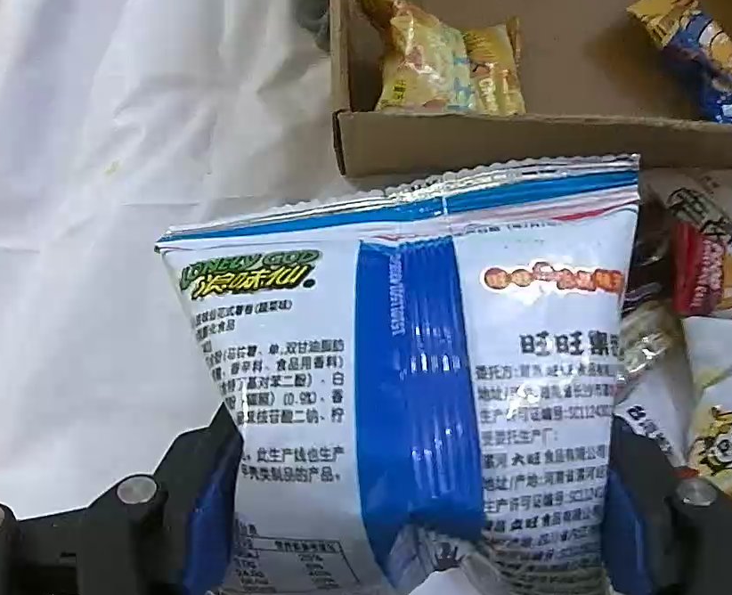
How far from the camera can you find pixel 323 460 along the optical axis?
79mm

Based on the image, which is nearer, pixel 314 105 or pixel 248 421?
pixel 248 421

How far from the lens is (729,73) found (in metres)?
0.241

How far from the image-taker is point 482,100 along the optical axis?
22.3 cm

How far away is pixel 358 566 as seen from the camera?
0.270ft

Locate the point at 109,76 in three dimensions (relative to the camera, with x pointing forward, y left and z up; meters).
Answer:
(0.283, 0.157, 0.127)

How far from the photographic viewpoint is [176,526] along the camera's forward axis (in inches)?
2.84

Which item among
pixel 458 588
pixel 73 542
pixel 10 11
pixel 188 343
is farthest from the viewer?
pixel 10 11

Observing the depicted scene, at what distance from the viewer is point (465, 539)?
0.255ft

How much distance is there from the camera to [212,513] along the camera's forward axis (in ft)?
0.256

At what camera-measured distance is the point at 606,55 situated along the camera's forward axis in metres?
0.270

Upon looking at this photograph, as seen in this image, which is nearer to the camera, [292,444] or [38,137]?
[292,444]

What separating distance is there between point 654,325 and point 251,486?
21.1 cm

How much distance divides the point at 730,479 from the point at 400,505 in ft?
0.586

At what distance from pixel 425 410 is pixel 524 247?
34 mm

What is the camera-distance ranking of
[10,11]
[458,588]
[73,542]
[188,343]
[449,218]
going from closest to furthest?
[73,542] → [449,218] → [458,588] → [188,343] → [10,11]

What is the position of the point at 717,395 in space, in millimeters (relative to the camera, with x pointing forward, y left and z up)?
(205, -154, -48)

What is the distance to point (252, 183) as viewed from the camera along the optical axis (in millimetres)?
258

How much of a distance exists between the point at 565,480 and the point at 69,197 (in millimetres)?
282

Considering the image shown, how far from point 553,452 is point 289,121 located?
23.4cm

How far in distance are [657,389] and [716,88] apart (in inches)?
6.77

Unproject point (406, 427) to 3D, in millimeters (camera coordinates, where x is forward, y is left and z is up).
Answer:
(78, -6, -19)

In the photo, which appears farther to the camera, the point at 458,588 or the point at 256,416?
the point at 458,588
